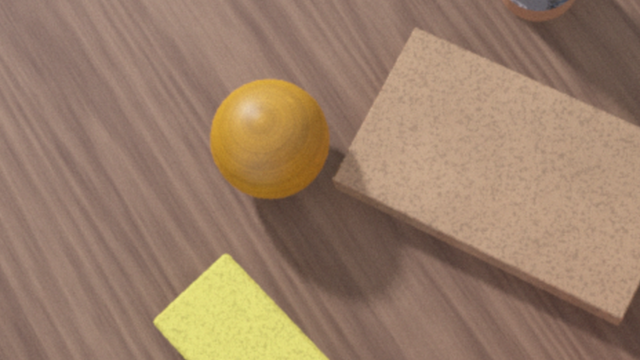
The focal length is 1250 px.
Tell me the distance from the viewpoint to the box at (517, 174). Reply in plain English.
Roughly 693 mm.
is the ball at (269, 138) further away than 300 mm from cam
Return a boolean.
true
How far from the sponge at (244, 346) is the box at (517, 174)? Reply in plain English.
Around 177 mm, point to point.
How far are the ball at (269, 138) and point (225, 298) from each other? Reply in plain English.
Just about 91 mm.
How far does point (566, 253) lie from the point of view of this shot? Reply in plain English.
About 678 mm.
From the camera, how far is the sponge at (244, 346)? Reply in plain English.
Maybe 674 mm.
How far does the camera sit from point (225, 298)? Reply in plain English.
Estimated at 682 mm.
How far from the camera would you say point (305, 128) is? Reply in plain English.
675 mm.
